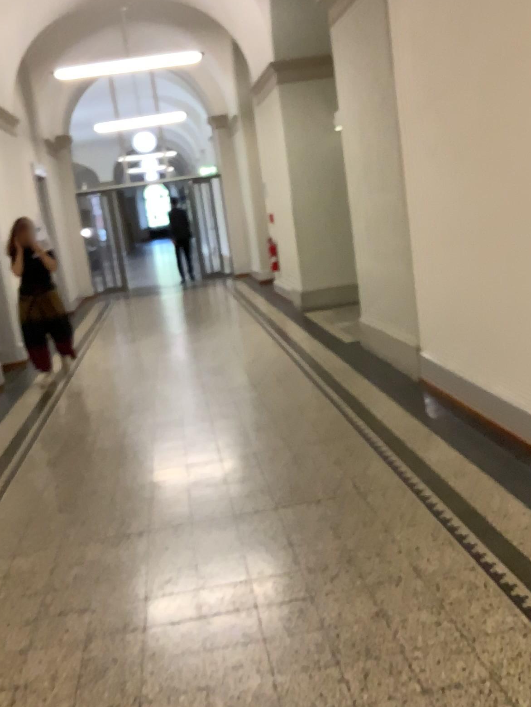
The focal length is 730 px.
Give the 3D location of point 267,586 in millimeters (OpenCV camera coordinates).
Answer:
(6, 868, 2754)

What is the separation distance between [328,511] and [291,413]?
1.58 meters

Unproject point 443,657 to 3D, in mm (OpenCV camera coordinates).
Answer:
(533, 909, 2228)

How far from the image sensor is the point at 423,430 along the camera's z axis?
423cm

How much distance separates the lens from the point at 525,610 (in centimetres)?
240

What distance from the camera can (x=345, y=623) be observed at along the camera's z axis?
2457 mm

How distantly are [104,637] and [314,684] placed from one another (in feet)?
2.63

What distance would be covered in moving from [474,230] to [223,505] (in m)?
1.98

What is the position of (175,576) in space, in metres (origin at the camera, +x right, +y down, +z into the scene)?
(-0.36, 0.88, 2.91)

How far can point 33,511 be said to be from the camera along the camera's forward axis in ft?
12.4

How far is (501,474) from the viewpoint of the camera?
349cm

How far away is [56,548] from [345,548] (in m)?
1.31

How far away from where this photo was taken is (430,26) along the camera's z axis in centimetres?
410

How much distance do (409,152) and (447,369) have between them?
143 centimetres

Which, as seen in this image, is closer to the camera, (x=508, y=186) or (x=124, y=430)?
(x=508, y=186)

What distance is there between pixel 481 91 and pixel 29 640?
316 centimetres

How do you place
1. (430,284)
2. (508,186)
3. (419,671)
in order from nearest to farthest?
(419,671) < (508,186) < (430,284)

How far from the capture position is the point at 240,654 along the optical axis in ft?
7.75

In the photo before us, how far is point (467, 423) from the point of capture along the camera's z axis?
4.28 meters

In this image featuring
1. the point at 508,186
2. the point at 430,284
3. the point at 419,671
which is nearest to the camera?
the point at 419,671

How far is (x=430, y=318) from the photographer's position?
4.84m

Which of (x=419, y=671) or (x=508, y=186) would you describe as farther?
(x=508, y=186)
